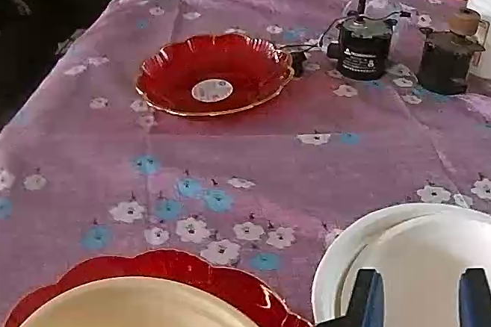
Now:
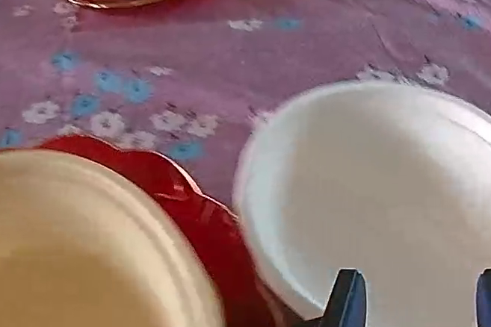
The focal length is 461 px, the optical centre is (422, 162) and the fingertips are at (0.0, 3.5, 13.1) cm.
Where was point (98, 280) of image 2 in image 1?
out of view
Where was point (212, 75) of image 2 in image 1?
[286, 188]
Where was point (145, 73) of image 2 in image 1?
[224, 184]
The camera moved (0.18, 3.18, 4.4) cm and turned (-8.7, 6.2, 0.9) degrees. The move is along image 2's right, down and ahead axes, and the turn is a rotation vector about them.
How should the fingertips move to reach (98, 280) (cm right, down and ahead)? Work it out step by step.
In image 1: out of view, so can't triangulate
Depth by eye ≈ 13.6 cm
Right of the camera ≈ -12.1 cm
Down from the camera ≈ 4.4 cm
Offset = (right, down, depth) - fingertips = (-12.1, 4.4, 13.6) - (0.0, 3.5, 13.1) = (-12.1, 0.9, 0.5) cm
Would closing now pinch that exact spot? no
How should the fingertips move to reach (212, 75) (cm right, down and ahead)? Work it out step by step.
In image 1: (286, 188)
Lens distortion: too large to triangulate
Depth by eye ≈ 29.2 cm
Right of the camera ≈ -14.6 cm
Down from the camera ≈ -6.1 cm
Offset = (right, down, depth) - fingertips = (-14.6, -6.1, 29.2) - (0.0, 3.5, 13.1) = (-14.6, -9.6, 16.1) cm
Would closing now pinch that exact spot? no
